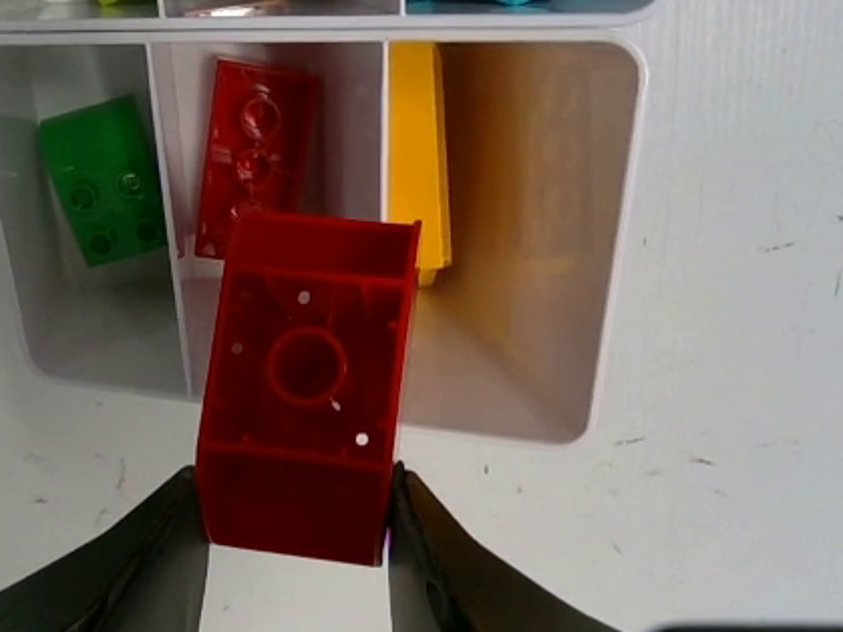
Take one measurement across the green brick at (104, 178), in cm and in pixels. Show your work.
Physical span ≈ 4.8 cm
Edge pixels: (84, 110), (128, 256)
Span in the image = √((128 − 84)² + (256 − 110)²) = 152 px
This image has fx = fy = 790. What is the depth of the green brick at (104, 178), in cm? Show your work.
Depth = focal length × physical span ÷ span in the image = 790 × 4.8 ÷ 152 = 24.9 cm
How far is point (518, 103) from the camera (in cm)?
20.5
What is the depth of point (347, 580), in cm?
38.2
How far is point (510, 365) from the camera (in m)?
0.227
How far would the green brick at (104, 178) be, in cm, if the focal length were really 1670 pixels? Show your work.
Depth = focal length × physical span ÷ span in the image = 1670 × 4.8 ÷ 152 = 52.7 cm
